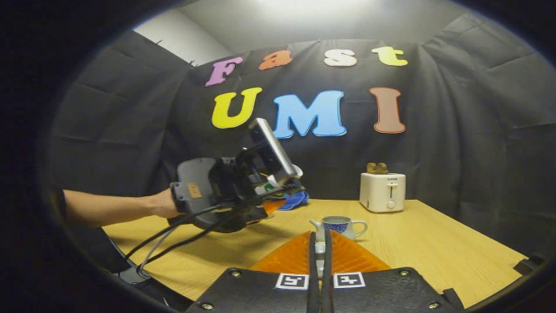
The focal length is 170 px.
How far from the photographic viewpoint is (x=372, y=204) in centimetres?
49.9

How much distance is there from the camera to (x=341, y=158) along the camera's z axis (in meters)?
0.77

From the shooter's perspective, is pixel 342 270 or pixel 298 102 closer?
pixel 342 270

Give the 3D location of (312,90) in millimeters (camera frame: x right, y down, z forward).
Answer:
(164, -408, 849)

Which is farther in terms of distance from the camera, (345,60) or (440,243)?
(345,60)

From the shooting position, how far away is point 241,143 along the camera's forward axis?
0.94 meters

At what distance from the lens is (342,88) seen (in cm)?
79.9

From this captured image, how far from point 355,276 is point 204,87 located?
4.559 feet

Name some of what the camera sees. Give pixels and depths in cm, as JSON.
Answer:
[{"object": "teapot", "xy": [340, 226], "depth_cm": 28.7}]

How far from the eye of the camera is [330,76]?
2.720 ft

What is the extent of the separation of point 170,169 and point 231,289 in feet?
3.49

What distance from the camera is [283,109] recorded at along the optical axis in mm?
884

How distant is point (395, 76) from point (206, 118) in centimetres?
119.2

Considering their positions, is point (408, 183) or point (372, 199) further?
point (408, 183)

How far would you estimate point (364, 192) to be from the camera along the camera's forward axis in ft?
2.02

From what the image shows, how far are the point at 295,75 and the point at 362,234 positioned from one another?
94.3 cm

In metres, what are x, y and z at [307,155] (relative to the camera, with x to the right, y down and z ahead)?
(0.139, -0.007, 0.821)

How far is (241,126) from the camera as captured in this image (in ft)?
3.15
